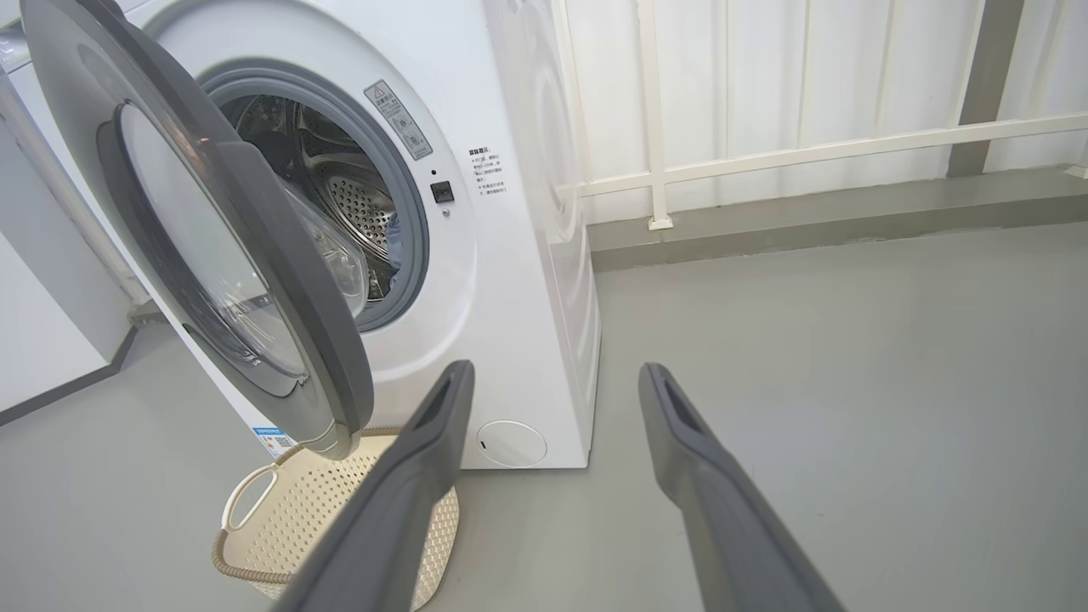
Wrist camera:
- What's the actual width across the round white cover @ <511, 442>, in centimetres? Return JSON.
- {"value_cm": 10.3}
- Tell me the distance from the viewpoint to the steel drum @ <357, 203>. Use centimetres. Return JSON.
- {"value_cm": 79.9}
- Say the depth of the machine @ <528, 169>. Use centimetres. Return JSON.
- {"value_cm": 43.6}
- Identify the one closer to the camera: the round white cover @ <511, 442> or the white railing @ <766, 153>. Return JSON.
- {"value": "round white cover"}
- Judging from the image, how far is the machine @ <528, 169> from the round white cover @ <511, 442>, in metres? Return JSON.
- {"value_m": 0.383}
